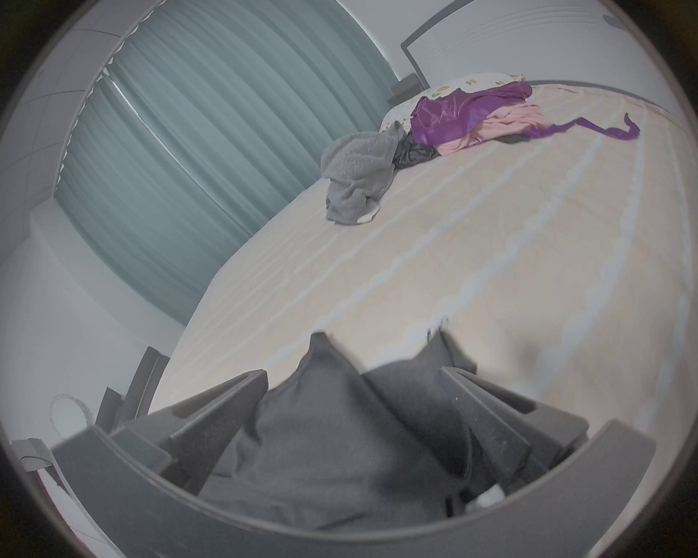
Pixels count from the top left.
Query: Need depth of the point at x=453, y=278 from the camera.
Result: The point at x=453, y=278 sits about 0.145m away.
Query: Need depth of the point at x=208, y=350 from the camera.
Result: The point at x=208, y=350 sits about 0.379m away.
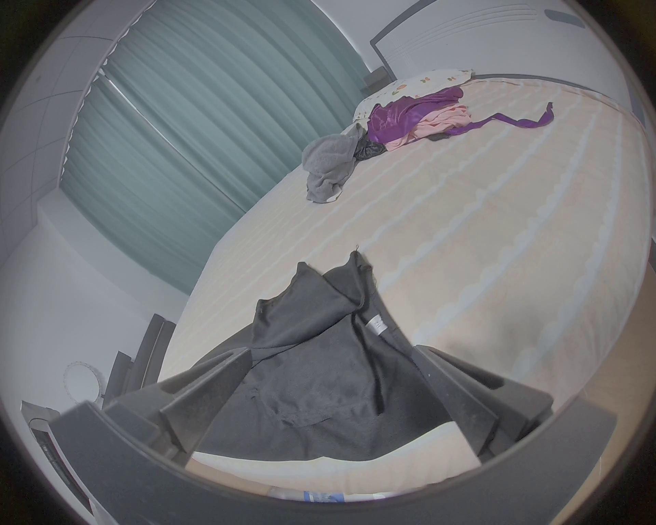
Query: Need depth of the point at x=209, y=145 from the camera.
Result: The point at x=209, y=145 sits about 1.163m away.
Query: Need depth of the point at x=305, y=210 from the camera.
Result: The point at x=305, y=210 sits about 0.501m away.
